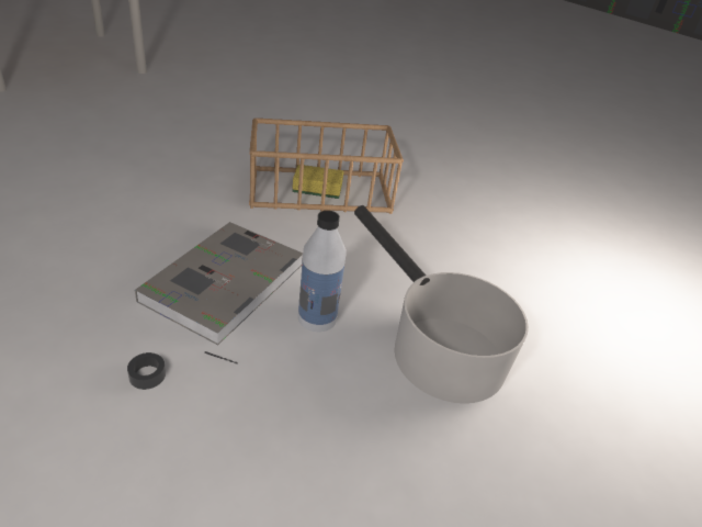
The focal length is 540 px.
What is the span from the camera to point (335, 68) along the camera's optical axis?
1.789 meters

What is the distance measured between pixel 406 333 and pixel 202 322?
0.292 metres

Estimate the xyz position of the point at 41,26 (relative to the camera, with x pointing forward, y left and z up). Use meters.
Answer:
(1.812, 1.063, 0.812)

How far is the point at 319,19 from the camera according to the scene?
88.86 inches

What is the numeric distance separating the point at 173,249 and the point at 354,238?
33.2cm

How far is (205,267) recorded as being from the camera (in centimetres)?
87.5

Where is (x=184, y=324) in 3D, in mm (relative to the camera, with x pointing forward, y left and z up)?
(798, 247, -91)

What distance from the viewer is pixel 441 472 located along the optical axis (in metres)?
0.666

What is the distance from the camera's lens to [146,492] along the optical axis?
59.6 cm

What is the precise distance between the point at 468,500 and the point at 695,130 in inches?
60.32

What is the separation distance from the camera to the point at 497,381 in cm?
74.7

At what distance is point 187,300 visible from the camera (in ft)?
2.655

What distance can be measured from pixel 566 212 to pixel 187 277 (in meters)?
0.818

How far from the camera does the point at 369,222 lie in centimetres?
87.2

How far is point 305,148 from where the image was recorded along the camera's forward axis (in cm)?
130.7

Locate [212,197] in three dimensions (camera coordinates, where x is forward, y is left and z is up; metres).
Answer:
(1.090, 0.281, 0.135)

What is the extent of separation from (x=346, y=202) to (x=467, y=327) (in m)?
0.367

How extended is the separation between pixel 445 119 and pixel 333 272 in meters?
0.937

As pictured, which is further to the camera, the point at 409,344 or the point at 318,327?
the point at 318,327
